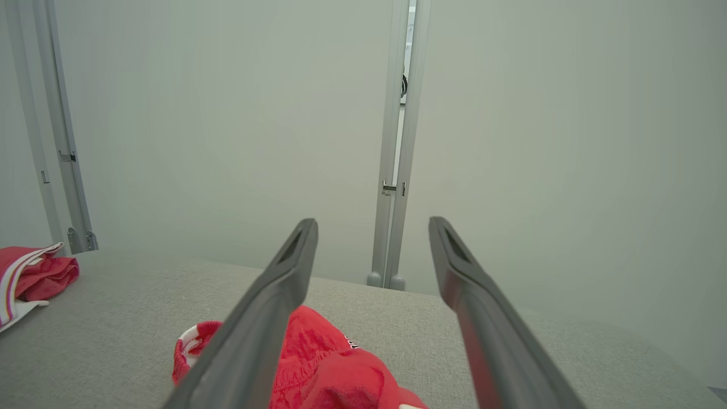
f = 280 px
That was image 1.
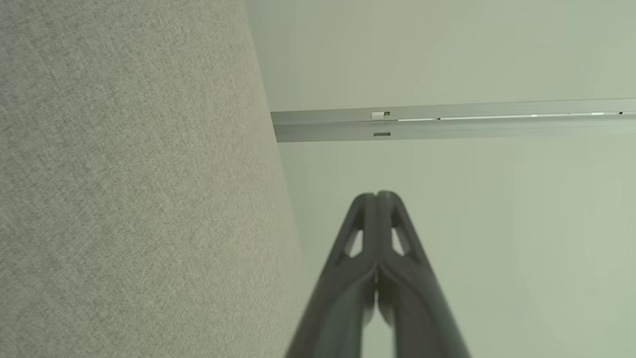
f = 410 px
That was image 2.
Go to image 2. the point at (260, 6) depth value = 0.706 m
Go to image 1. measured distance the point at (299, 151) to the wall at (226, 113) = 0.223 m
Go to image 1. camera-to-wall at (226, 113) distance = 0.741 m
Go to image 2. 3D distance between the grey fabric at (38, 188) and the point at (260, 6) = 0.612 m
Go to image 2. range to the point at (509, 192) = 0.841 m
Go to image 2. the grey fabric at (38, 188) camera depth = 0.174 m
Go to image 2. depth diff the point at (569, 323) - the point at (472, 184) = 0.174 m
